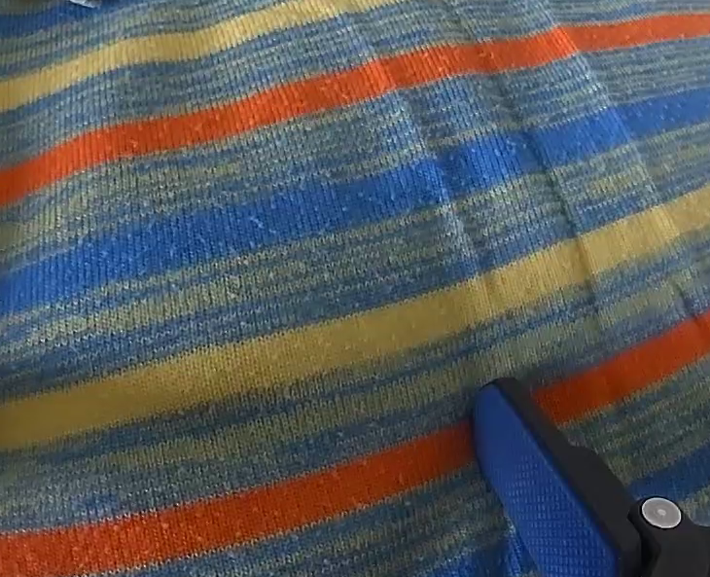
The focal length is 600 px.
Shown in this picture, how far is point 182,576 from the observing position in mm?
89

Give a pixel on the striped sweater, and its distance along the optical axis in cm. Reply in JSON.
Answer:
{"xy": [372, 151], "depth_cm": 12.3}

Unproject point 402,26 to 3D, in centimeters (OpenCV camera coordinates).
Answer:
(1.4, -6.4, 13.9)

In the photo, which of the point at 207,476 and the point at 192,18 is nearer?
the point at 207,476

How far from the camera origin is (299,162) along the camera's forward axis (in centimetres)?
12.1

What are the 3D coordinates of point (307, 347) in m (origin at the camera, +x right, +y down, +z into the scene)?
(-0.008, 0.011, 0.107)

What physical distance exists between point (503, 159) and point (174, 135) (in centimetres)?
7.1

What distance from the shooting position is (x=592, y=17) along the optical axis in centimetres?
14.7

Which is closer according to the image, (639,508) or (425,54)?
(639,508)

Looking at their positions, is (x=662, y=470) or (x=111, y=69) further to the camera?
(x=111, y=69)

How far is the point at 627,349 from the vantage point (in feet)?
0.362

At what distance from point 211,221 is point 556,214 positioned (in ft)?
0.232

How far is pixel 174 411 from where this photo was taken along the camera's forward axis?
10.0 centimetres

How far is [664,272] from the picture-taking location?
116 mm

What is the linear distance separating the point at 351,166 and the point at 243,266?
0.031 metres

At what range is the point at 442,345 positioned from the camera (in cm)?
10.9

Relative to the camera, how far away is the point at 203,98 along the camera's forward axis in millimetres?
126
